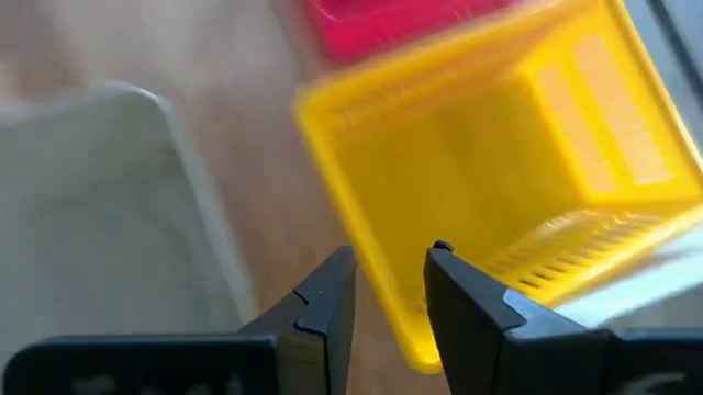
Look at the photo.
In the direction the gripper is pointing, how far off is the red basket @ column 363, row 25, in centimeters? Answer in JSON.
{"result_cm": 16.5}

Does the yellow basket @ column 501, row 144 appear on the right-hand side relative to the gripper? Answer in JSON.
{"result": true}

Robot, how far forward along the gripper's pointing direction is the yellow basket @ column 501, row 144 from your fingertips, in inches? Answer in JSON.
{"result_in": 5.9}

